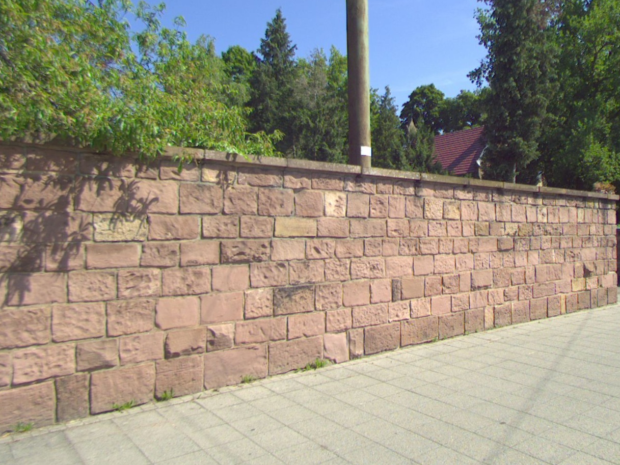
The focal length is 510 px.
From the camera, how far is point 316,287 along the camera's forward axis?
16.3 feet

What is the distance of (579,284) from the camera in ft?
26.1

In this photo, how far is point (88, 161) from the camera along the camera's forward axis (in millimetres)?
3848

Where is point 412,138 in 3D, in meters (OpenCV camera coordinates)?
(6.19, -5.44, 29.75)

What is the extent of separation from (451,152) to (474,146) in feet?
8.79

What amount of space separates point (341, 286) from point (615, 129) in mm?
26798

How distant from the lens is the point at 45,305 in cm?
370

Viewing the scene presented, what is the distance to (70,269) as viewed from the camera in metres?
3.79

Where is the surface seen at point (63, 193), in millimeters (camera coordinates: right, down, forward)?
(-1711, -264, 3748)

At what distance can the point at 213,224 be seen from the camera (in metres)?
4.40

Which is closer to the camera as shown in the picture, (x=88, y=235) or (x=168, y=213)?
(x=88, y=235)

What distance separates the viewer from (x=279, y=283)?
4.69 m

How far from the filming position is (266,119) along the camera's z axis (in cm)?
2659

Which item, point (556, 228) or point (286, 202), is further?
point (556, 228)

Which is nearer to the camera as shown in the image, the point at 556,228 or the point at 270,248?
the point at 270,248

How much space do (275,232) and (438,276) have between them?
2.33 m

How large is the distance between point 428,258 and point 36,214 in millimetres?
3984

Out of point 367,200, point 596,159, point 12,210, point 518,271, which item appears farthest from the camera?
point 596,159

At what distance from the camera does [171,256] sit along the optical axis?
420 centimetres

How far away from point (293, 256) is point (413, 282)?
166cm

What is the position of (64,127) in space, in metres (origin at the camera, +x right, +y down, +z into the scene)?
(-1.64, -0.69, 3.61)

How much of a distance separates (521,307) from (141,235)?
17.4 feet

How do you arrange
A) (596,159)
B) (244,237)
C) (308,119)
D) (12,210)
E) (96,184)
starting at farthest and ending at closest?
(596,159)
(308,119)
(244,237)
(96,184)
(12,210)
